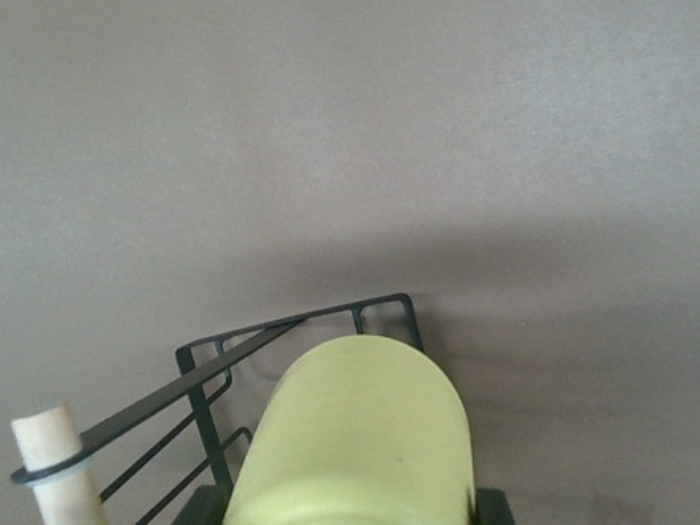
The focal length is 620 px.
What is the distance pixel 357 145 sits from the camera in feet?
0.998

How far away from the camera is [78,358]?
36.7 cm

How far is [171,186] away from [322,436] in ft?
0.756

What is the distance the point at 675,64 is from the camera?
26.0cm

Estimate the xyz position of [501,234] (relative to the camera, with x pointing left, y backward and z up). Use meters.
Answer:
(-0.072, -0.290, 0.013)

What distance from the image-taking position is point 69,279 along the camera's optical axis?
1.186ft

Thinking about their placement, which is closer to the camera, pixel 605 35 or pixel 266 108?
pixel 605 35

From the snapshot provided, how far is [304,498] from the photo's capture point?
0.392ft

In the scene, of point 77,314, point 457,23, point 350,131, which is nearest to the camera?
point 457,23

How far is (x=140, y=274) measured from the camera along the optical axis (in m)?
0.348

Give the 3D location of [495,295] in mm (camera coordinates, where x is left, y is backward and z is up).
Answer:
(-71, -294, -16)

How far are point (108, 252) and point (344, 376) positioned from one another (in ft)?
0.749

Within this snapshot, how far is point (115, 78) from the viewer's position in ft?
1.105

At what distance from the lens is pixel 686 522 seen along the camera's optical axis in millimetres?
280

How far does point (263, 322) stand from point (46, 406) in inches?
6.06

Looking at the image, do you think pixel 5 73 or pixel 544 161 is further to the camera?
pixel 5 73

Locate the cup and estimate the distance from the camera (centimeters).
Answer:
(360,436), 13.7 centimeters

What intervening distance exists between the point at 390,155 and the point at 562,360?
129mm
